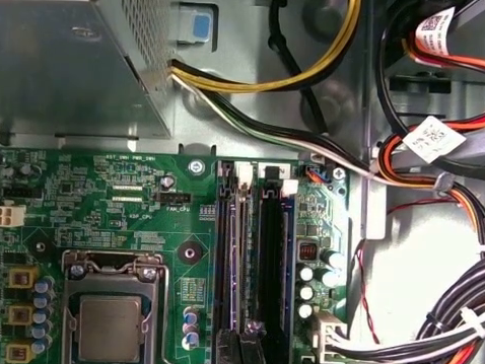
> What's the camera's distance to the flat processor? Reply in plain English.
The camera is 0.195 m from the flat processor.
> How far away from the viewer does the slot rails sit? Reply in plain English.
I'd estimate 0.193 m.
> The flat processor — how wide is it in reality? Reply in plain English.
Looks like 0.030 m.
